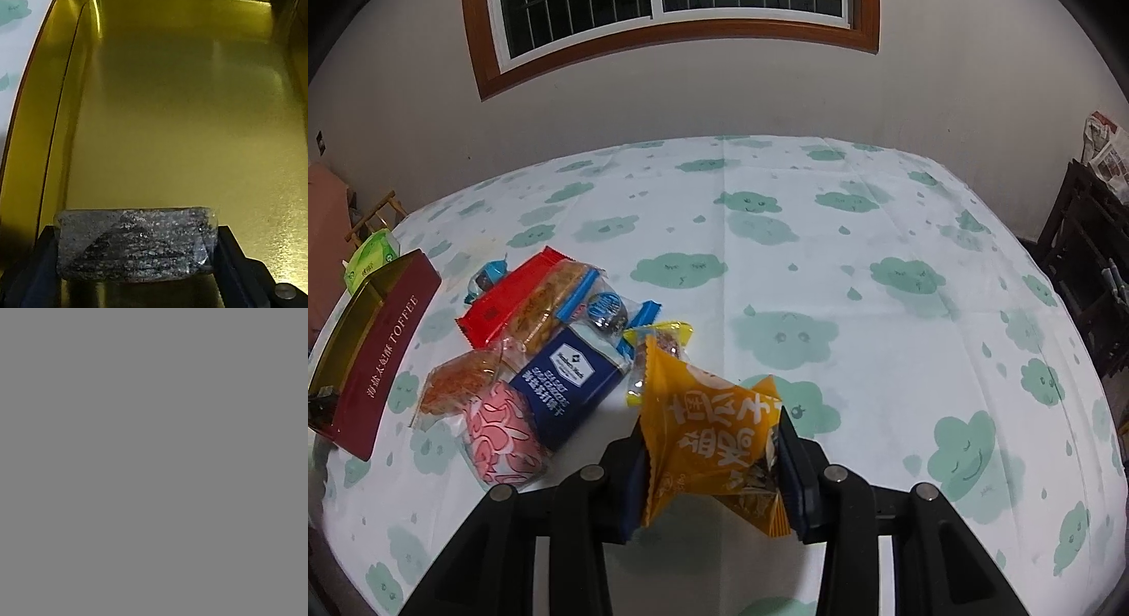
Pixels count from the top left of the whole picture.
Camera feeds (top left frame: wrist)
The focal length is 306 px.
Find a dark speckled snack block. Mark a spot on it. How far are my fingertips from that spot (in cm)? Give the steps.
Where the fingertips would meet: at (136, 233), depth ~ 13.1 cm
Dark speckled snack block: at (136, 250), depth ~ 10.4 cm
Forward = object depth - fingertip depth = 10.4 - 13.1 = -2.7 cm
Right of the fingertips ~ 0.0 cm
Down from the fingertips ~ -0.1 cm
Total distance = sqrt(forward**2 + right**2 + down**2) = sqrt((-2.7)**2 + 0.0**2 + (-0.1)**2) = 2.7 cm
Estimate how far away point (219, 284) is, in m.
0.098
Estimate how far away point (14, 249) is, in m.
0.111
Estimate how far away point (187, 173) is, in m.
0.158
